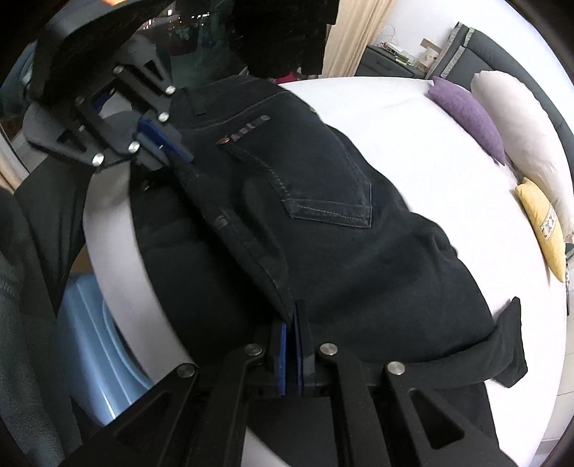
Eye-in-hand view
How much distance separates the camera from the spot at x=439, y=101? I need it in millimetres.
490 mm
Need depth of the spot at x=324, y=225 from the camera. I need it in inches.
7.1 in
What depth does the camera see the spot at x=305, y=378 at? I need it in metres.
0.072 m
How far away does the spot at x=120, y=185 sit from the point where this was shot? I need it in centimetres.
17.0 cm
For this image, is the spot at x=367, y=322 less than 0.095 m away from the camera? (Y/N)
N
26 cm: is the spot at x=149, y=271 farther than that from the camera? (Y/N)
N
